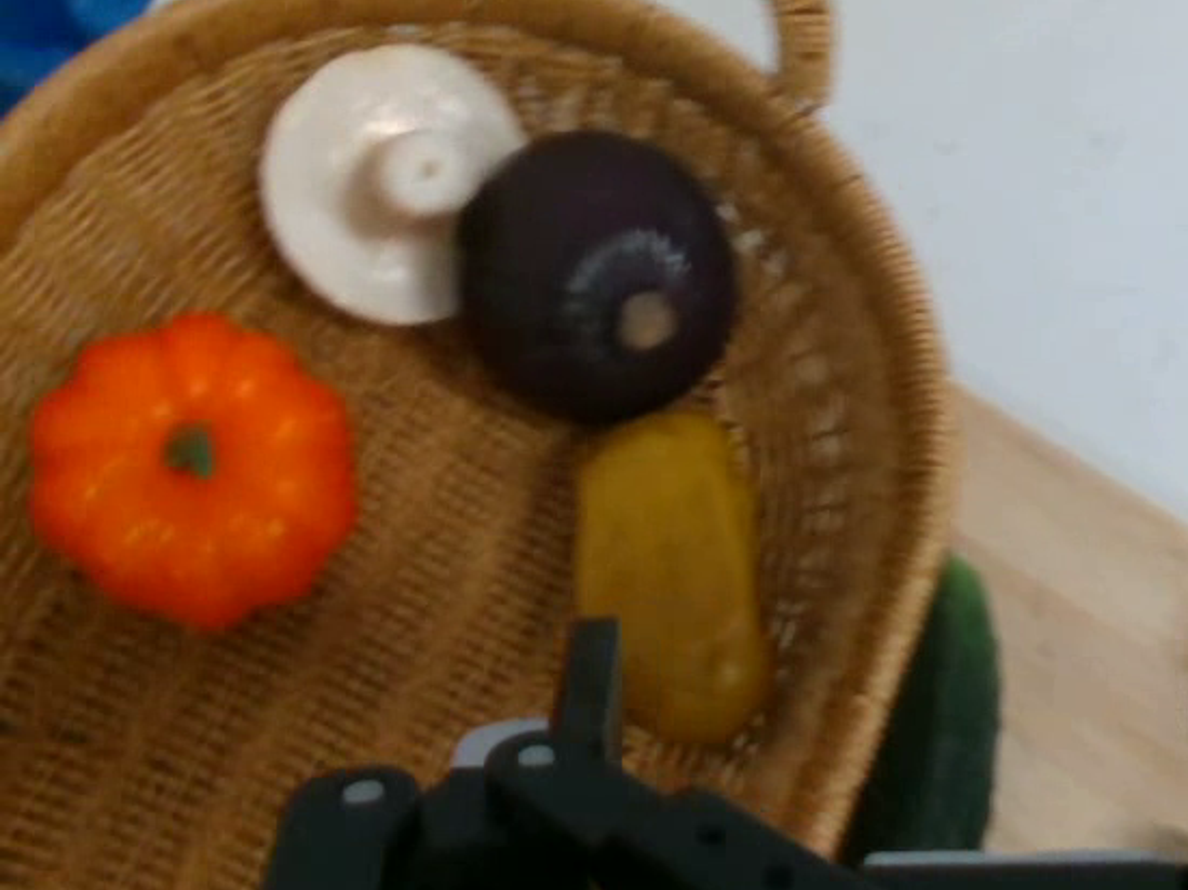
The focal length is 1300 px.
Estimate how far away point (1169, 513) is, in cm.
42.5
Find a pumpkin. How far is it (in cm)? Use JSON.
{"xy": [191, 469], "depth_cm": 32.9}
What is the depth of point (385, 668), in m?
0.37
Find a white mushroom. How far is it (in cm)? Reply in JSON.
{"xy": [379, 182], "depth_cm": 35.1}
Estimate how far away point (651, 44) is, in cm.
37.4
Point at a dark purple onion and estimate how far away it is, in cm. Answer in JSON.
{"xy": [601, 273], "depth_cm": 33.9}
